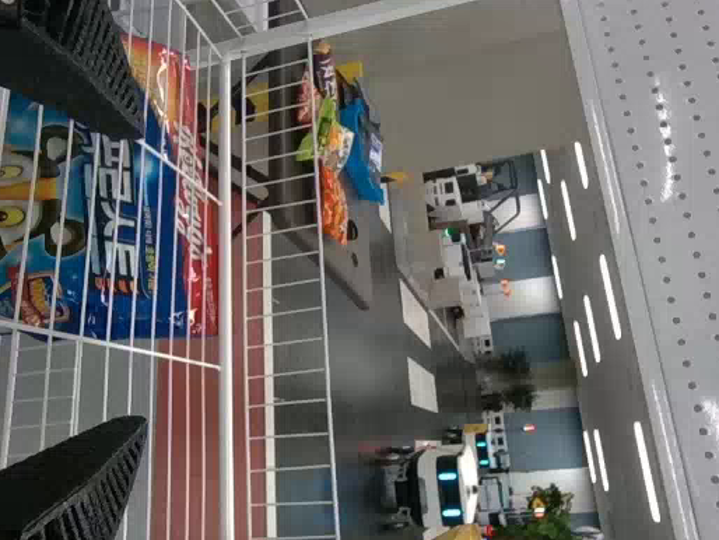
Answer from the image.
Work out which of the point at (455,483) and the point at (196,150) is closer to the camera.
Checking the point at (455,483) against the point at (196,150), the one with less depth is the point at (196,150).

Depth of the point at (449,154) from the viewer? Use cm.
Looking through the camera, the point at (449,154) is about 242.8 cm away.

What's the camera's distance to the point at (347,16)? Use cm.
The depth of the point at (347,16) is 55.8 cm.

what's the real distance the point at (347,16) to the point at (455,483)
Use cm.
The 3D distance between the point at (347,16) and the point at (455,483) comes to 390.6 cm.

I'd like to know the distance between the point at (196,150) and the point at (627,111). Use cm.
In the real scene, the point at (196,150) and the point at (627,111) are separated by 38.8 cm, point to point.

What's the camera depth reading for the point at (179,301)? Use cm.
The distance between the camera and the point at (179,301) comes out to 49.0 cm.

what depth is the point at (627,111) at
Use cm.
In this image, the depth of the point at (627,111) is roughly 45.7 cm.

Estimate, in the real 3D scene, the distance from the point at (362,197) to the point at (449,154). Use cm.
The actual distance between the point at (362,197) and the point at (449,154) is close to 71.4 cm.

